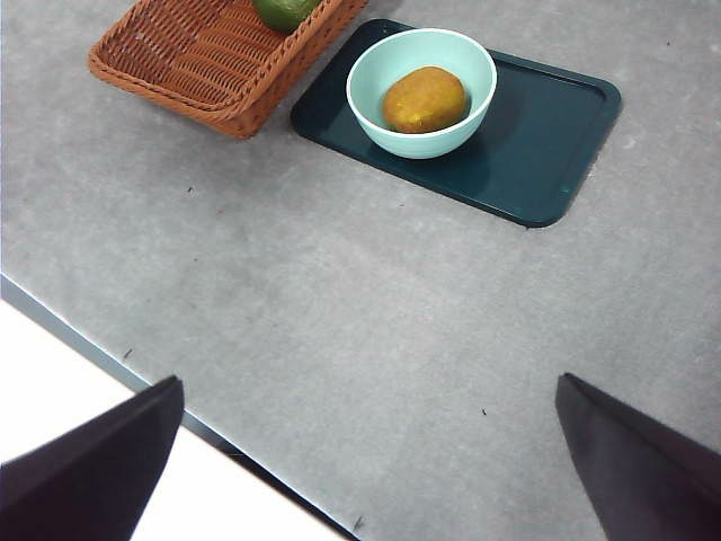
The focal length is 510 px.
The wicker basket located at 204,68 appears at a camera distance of 525 millimeters.
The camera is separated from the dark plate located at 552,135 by 435 millimeters.
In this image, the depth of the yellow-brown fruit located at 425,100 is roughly 416 millimeters.
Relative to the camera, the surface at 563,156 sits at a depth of 423 millimeters.
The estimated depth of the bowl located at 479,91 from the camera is 423 millimeters.
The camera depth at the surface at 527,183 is 416 millimeters.
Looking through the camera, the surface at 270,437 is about 354 millimeters away.
